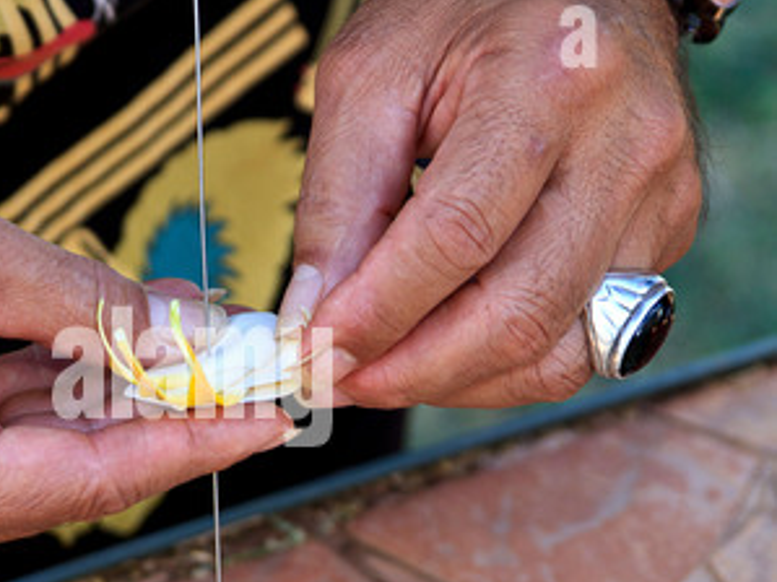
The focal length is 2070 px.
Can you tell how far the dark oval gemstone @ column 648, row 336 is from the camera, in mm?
391 mm

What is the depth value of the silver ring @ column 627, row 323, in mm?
388 mm

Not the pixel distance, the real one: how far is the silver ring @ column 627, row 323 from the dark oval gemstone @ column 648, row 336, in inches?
0.2 in

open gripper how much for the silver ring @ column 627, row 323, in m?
0.021 m

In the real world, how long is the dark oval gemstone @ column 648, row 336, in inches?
0.7 in

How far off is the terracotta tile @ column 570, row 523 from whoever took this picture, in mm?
512 mm

